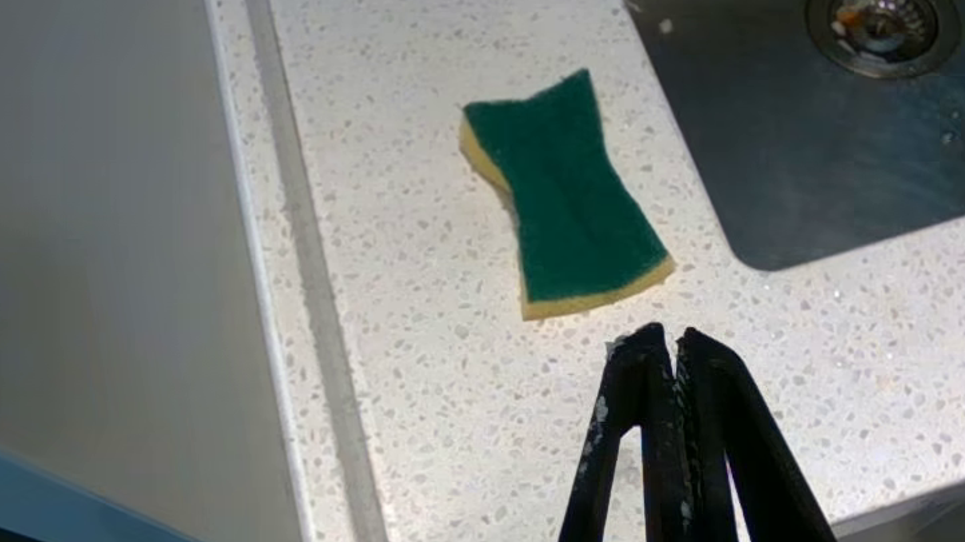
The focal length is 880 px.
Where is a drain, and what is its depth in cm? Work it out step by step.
Location: (880, 10)
Opposite edges: (806, 19), (957, 19)
Span in the image = 957 - 806 = 151 px
Physical span ≈ 10.6 cm
Depth = focal length * physical span / span in the image = 880 * 10.6 / 151 = 61.8 cm
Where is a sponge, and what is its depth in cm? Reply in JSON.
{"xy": [594, 256], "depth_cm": 31.6}
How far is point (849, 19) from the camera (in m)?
0.627
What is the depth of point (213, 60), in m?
0.325
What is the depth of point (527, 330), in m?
0.311
